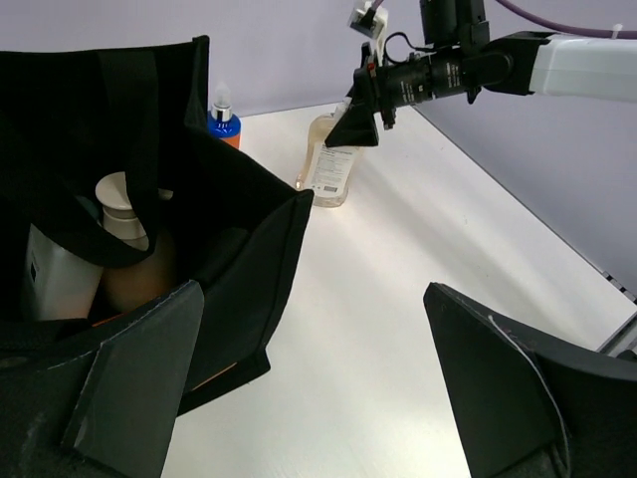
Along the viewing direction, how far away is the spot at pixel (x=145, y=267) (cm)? 40.1 centimetres
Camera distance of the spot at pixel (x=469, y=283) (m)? 0.638 metres
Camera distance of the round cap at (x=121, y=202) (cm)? 33.4 centimetres
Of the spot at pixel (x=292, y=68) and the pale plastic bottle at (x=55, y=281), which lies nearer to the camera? The pale plastic bottle at (x=55, y=281)
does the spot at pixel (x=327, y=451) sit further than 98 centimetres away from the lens No
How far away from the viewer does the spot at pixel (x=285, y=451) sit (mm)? 416 millimetres
